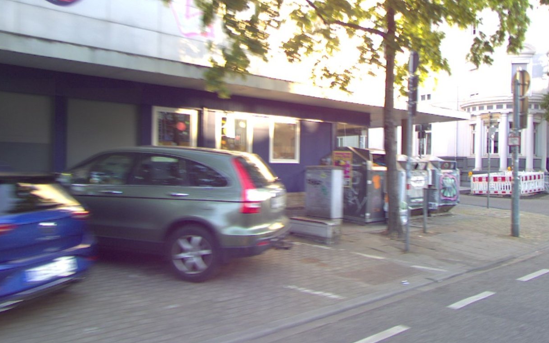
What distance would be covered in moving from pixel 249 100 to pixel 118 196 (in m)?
7.12

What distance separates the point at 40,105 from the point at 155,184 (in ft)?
14.1

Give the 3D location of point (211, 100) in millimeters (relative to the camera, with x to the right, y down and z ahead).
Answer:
(-1654, -1810, 11664)

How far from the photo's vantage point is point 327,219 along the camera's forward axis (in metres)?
8.48

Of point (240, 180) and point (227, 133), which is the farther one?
point (227, 133)

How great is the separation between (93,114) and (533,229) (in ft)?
37.2

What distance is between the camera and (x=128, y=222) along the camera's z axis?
581 cm

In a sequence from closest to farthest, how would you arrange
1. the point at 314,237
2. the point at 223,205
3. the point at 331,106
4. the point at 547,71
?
1. the point at 223,205
2. the point at 314,237
3. the point at 331,106
4. the point at 547,71

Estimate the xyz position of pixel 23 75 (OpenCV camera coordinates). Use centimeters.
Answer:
(-502, -185, 880)

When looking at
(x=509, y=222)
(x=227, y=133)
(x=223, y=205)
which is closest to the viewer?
(x=223, y=205)

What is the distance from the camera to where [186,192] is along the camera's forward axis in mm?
5698

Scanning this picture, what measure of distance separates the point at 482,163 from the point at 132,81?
80.9 feet

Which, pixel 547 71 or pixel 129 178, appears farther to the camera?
pixel 547 71

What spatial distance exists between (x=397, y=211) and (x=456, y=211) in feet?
15.4

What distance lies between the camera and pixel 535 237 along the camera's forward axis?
32.0 feet

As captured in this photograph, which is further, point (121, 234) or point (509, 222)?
point (509, 222)

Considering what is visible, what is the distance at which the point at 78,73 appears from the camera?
31.1 feet

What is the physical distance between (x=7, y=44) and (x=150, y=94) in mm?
3664

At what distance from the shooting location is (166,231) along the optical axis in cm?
567

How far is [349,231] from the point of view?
9181mm

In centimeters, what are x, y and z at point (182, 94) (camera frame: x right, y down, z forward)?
(-230, -187, 1111)

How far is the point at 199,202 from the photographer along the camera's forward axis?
555 centimetres

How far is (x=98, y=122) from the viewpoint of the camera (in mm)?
11583
